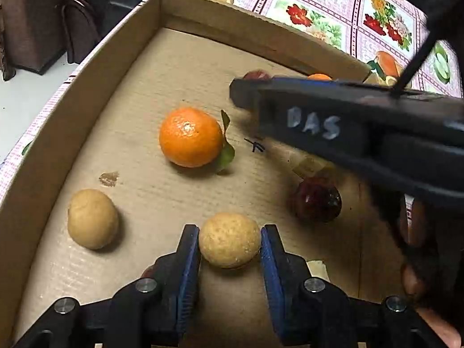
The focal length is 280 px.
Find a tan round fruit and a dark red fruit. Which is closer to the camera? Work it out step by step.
Tan round fruit: pixel (229, 239), depth ~ 10.9 cm
Dark red fruit: pixel (316, 199), depth ~ 14.9 cm
Depths: 10.9 < 14.9
Closer: tan round fruit
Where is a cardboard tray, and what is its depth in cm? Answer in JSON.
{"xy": [180, 49], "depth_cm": 21.3}
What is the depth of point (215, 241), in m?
0.11
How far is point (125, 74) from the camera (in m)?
0.19
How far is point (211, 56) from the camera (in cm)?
21.7
